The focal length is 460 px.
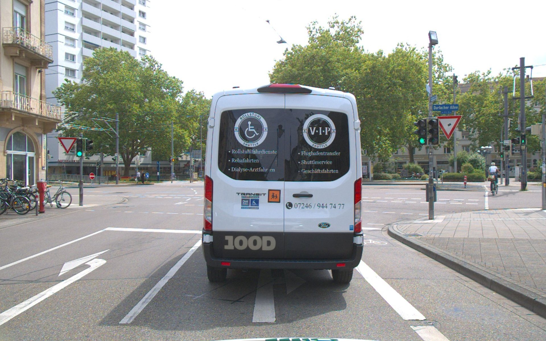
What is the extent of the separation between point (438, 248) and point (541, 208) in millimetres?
11379

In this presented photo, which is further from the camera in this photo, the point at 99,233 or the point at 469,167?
the point at 469,167

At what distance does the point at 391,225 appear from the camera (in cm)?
1267

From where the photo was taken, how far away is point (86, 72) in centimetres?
7544

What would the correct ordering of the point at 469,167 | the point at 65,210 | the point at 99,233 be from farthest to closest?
the point at 469,167, the point at 65,210, the point at 99,233

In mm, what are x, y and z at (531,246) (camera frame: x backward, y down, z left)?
(-8432, 1378, -4674)

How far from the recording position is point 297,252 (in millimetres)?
5237

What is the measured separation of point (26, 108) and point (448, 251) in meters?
25.3

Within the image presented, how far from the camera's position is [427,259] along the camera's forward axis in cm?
814

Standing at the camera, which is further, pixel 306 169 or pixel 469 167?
pixel 469 167

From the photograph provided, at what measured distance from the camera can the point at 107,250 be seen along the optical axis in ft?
30.7

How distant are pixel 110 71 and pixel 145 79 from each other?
625 cm

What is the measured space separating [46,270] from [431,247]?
6.82 metres

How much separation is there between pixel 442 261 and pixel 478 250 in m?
0.83

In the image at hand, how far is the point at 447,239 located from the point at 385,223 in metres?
4.36

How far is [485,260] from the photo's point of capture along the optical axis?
7.42 metres

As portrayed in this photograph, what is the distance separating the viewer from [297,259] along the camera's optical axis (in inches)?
206

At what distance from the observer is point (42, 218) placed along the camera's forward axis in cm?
1640

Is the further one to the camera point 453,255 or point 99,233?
point 99,233

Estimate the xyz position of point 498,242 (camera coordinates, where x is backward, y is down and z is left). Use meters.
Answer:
(-9.02, 1.41, -4.35)

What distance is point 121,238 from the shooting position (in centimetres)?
1093

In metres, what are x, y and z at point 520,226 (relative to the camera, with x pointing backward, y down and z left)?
(-11.45, 1.39, -6.05)

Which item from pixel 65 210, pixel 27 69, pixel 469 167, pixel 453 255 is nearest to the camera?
pixel 453 255
